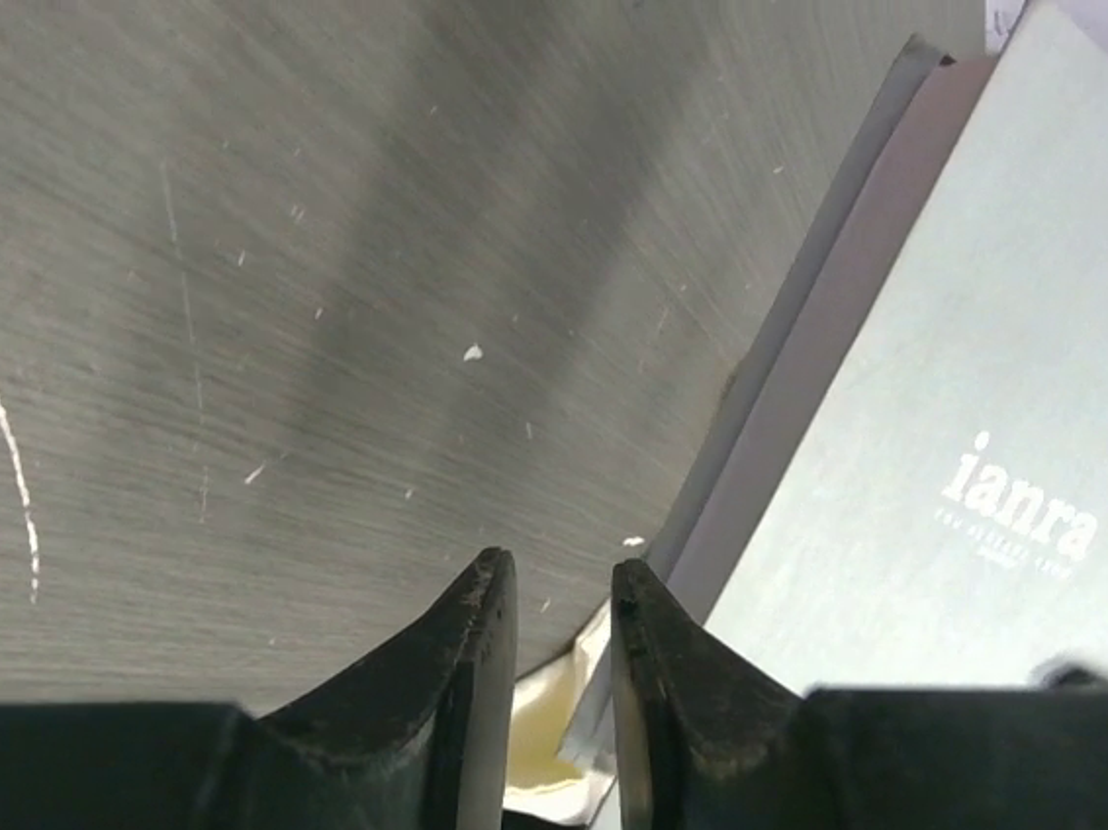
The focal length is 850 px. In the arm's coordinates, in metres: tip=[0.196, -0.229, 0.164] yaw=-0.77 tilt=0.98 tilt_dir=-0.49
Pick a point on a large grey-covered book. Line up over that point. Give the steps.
Large grey-covered book: at (1101, 331)
Spot straight below the gripper: (89, 348)
Error right in the picture ~ 0.144 m
Error up in the picture ~ 0.006 m
Picture right, in the arm's axes = (cos(yaw), sin(yaw)) = (cos(-0.77), sin(-0.77)) = (0.718, -0.696)
Picture up, in the arm's axes = (-sin(yaw), cos(yaw)) = (0.696, 0.718)
Move = error right * picture right + error up * picture up = 0.144 * (0.718, -0.696) + 0.006 * (0.696, 0.718) = (0.108, -0.096) m
Goal = tip + move = (0.196, -0.229) + (0.108, -0.096) = (0.304, -0.325) m
Distance to move = sqrt(0.108**2 + (-0.096)**2) = 0.144 m
Already lined up (within 0.02 m)? 0.144 >= 0.02, so no
